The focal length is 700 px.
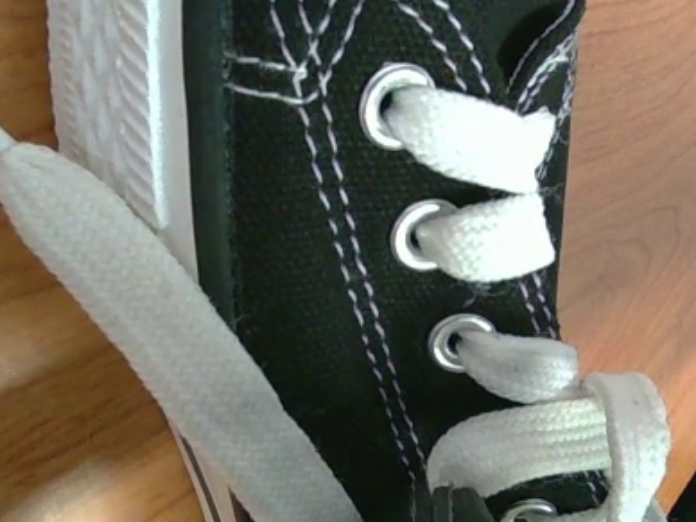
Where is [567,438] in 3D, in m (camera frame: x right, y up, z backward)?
(0.030, -0.024, -0.091)

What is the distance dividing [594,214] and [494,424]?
0.414 ft

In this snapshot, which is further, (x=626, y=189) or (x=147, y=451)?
(x=626, y=189)

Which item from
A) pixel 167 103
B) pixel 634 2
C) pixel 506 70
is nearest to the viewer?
pixel 167 103

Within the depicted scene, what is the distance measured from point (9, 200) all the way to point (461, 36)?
0.171 ft

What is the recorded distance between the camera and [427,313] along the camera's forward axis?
0.091m

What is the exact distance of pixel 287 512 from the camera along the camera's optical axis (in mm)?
84

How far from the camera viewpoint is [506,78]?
0.321 feet

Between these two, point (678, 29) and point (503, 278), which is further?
point (678, 29)

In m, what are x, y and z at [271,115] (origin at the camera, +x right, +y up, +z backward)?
(-0.008, 0.015, -0.075)

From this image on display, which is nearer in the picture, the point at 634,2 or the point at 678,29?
the point at 634,2

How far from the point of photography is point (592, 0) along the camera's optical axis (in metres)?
0.184

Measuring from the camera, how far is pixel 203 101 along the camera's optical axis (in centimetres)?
7.5

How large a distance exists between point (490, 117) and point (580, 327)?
142 mm

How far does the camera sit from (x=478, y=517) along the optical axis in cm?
8.1

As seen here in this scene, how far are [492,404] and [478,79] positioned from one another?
0.148ft

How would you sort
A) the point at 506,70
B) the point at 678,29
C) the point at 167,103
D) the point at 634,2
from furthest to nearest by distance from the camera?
the point at 678,29
the point at 634,2
the point at 506,70
the point at 167,103

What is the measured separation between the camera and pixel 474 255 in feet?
0.279

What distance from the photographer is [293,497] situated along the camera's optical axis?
8.4 cm

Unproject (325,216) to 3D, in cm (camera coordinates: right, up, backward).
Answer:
(-0.2, 0.5, -8.1)

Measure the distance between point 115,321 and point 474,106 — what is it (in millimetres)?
46

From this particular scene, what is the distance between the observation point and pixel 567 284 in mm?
197

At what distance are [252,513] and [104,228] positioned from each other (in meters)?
0.037
